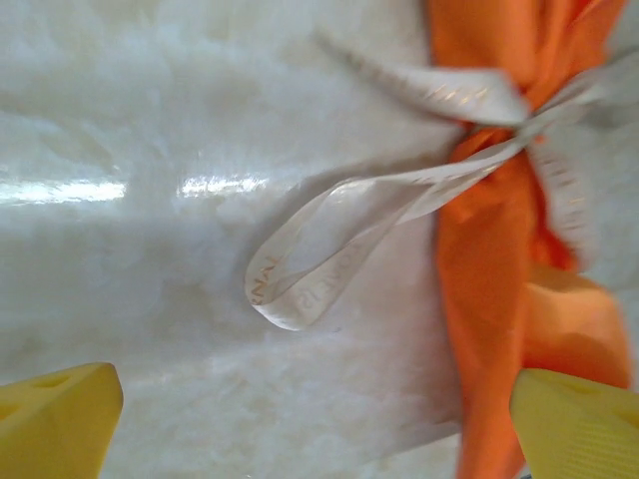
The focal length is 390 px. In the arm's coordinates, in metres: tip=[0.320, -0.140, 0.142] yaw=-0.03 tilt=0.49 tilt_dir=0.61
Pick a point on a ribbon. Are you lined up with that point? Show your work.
Ribbon: pixel (399, 195)
Where the gripper would land: (220, 268)
Error right in the image ≈ 0.108 m
Error up in the image ≈ 0.038 m
Image right, in the arm's axes = (cos(yaw), sin(yaw)) = (cos(-0.03), sin(-0.03)) = (1.000, -0.030)
Image up, in the arm's axes = (-sin(yaw), cos(yaw)) = (0.030, 1.000)
Move = error right × image right + error up × image up = 0.108 × (1.000, -0.030) + 0.038 × (0.030, 1.000) = (0.109, 0.035) m
Target = tip + move = (0.320, -0.140) + (0.109, 0.035) = (0.429, -0.105) m
Length of the move = √(0.109² + 0.035²) = 0.114 m
Lined up (within 0.02 m)? 0.114 ≥ 0.02, so no
